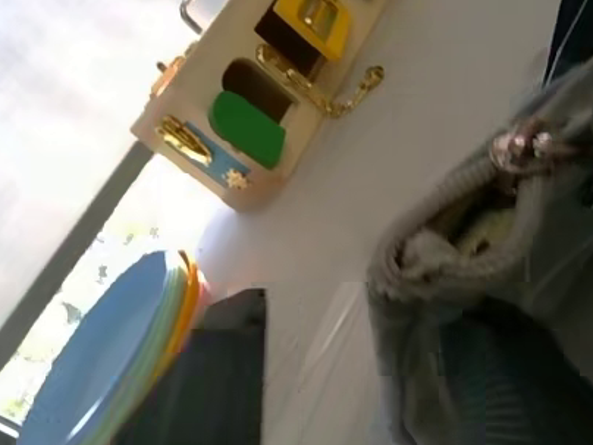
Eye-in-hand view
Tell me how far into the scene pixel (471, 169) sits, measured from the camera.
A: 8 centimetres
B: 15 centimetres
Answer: A: 8 centimetres
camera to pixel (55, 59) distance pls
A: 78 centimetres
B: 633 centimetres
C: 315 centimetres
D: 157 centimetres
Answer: A: 78 centimetres
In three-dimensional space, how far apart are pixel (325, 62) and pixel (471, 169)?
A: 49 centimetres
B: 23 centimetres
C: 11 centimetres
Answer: A: 49 centimetres
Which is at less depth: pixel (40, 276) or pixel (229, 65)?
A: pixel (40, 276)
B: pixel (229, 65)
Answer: B: pixel (229, 65)
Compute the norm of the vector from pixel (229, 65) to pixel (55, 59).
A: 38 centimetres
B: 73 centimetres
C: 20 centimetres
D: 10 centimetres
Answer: A: 38 centimetres
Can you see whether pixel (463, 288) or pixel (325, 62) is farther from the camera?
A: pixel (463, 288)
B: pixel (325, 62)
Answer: B: pixel (325, 62)
